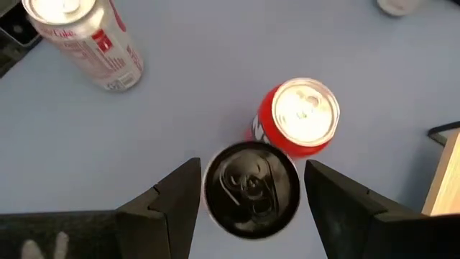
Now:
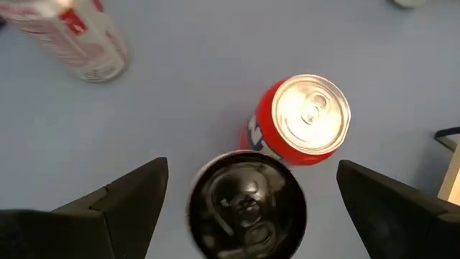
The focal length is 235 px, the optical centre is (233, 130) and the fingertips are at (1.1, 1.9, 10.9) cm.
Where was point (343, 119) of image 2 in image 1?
[334, 115]
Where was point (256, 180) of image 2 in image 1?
[259, 163]
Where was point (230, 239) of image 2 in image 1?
[240, 210]
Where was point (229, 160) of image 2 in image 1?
[236, 148]
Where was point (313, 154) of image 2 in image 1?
[307, 146]
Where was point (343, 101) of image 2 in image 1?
[333, 100]
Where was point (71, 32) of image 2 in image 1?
[100, 49]
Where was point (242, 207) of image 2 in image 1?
[248, 184]
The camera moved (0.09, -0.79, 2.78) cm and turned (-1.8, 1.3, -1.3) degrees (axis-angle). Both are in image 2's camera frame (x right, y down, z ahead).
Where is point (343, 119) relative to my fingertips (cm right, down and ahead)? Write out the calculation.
In image 1: (334, 115)
Lens distortion: small
Without the rotation = (334, 115) rotated by (1.8, -1.3, 1.3) degrees = (328, 110)
Shift in x = 328 − 343 = -15 px
Pixels from centre = 328 − 233 = 95 px
Depth = (focal length × move right − pixels from centre × move ahead) / shift = (235 × 0.09 − 95 × 2.78) / (-15) = (21.15 − 264.1) / (-15) = -242.95 / (-15) = 16.2 cm
Right of the camera = (x − centre x) × depth / focal length = (343 − 233) × 16.2 / 235 = 7.6 cm
Down from the camera = (y − centre y) × depth / focal length = (119 − 130) × 16.2 / 235 = -0.8 cm
Offset = (right, down, depth) − fingertips = (7.6, -0.8, 16.2) − (1.1, 1.9, 10.9) = (6.5, -2.7, 5.3) cm
Between the fingers? no
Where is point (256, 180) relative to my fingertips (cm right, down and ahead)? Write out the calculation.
In image 1: (259, 163)
Lens distortion: small
Without the rotation = (259, 163) rotated by (1.8, -1.3, 1.3) degrees = (253, 156)
Shift in y = 156 − 180 = -24 px
Pixels from centre = 156 − 130 = 26 px
Depth = (focal length × move down − pixels from centre × move ahead) / shift = (235 × (-0.79) − 26 × 2.78) / (-24) = (-185.65 − 72.28) / (-24) = -257.93 / (-24) = 10.7 cm
Right of the camera = (x − centre x) × depth / focal length = (256 − 233) × 10.7 / 235 = 1.0 cm
Down from the camera = (y − centre y) × depth / focal length = (180 − 130) × 10.7 / 235 = 2.3 cm
Offset = (right, down, depth) − fingertips = (1.0, 2.3, 10.7) − (1.1, 1.9, 10.9) = (-0.1, 0.4, -0.2) cm
Between the fingers? yes
